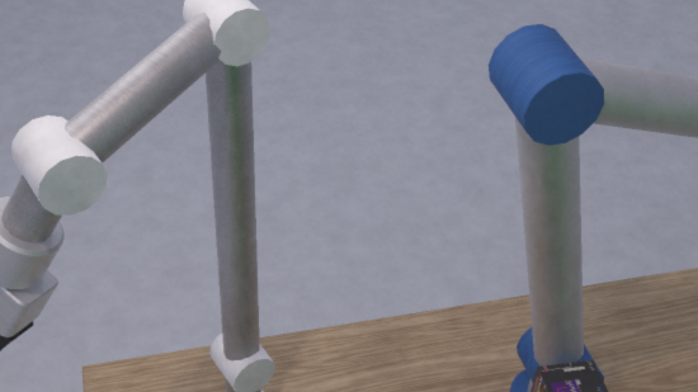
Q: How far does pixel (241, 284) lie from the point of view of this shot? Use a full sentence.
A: The z-distance from the camera to pixel (241, 284) is 3.5 ft.
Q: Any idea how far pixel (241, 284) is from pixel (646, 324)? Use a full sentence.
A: The 3D distance between pixel (241, 284) and pixel (646, 324) comes to 2.1 ft.
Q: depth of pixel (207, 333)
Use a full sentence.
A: In this image, the depth of pixel (207, 333) is roughly 7.6 ft.
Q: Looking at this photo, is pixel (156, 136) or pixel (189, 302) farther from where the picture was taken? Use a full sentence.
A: Between pixel (156, 136) and pixel (189, 302), the more distant from the lens is pixel (156, 136).
